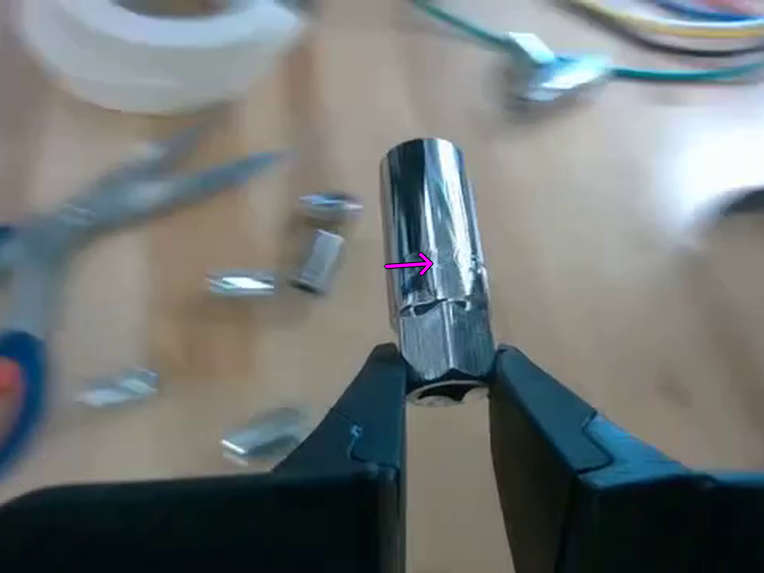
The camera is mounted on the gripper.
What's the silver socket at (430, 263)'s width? About 2.0 centimeters
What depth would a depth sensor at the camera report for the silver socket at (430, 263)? About 10.6 centimeters
